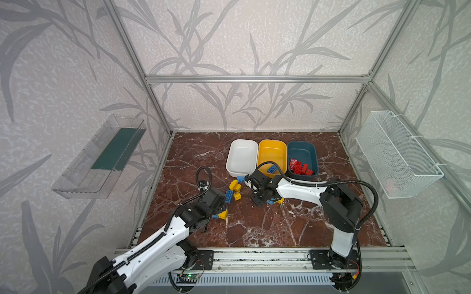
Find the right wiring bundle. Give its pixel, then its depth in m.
(343, 281), 0.738 m
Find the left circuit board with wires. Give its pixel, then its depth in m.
(187, 277), 0.717 m
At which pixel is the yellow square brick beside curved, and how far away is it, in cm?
(237, 187), 94.5 cm
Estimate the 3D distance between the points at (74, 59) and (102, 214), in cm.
56.8
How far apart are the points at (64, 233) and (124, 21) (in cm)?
83.4
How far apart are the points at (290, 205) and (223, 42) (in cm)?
85.2
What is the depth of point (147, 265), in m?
0.459
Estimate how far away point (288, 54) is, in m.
0.891
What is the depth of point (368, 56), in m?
0.891
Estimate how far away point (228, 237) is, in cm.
81.2
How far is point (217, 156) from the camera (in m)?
1.100
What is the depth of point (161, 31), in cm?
80.3
